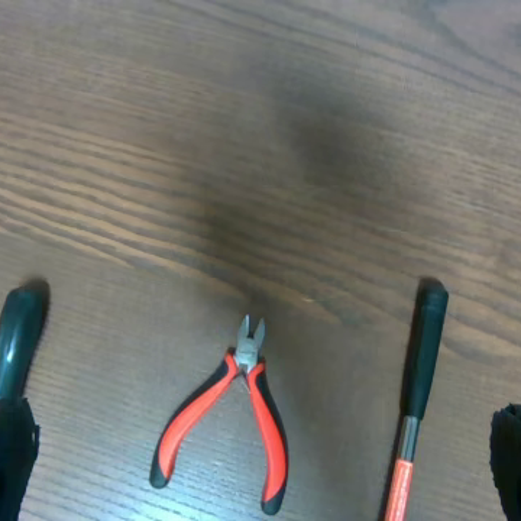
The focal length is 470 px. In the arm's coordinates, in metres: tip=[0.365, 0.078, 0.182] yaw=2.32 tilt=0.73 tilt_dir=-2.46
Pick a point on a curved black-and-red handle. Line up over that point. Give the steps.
Curved black-and-red handle: at (198, 403)
Going straight down, the gripper lands at: (243, 404)
Gap right in the picture ≈ -0.025 m
Gap up in the picture ≈ 0.000 m
Picture right, in the arm's axes = (cos(yaw), sin(yaw)) = (cos(2.32), sin(2.32)) = (-0.681, 0.732)
Picture up, in the arm's axes = (-sin(yaw), cos(yaw)) = (-0.732, -0.681)
Move = gap right × picture right + gap up × picture up = -0.025 × (-0.681, 0.732) + 0.000 × (-0.732, -0.681) = (0.017, -0.018) m
Target = tip + move = (0.365, 0.078) + (0.017, -0.018) = (0.382, 0.060) m
Distance to move = √(0.017² + (-0.018)²) = 0.025 m
Lined up before the move (within 0.02 m)? 0.025 ≥ 0.02, so no
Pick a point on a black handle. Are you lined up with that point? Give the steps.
Black handle: at (25, 306)
Going straight down, the gripper lands at: (243, 404)
Gap right in the picture ≈ -0.126 m
Gap up in the picture ≈ 0.053 m
Picture right, in the arm's axes = (cos(yaw), sin(yaw)) = (cos(2.32), sin(2.32)) = (-0.681, 0.732)
Picture up, in the arm's axes = (-sin(yaw), cos(yaw)) = (-0.732, -0.681)
Move = gap right × picture right + gap up × picture up = -0.126 × (-0.681, 0.732) + 0.053 × (-0.732, -0.681) = (0.047, -0.128) m
Target = tip + move = (0.365, 0.078) + (0.047, -0.128) = (0.412, -0.050) m
Distance to move = √(0.047² + (-0.128)²) = 0.136 m
Lined up (within 0.02 m)? 0.136 ≥ 0.02, so no
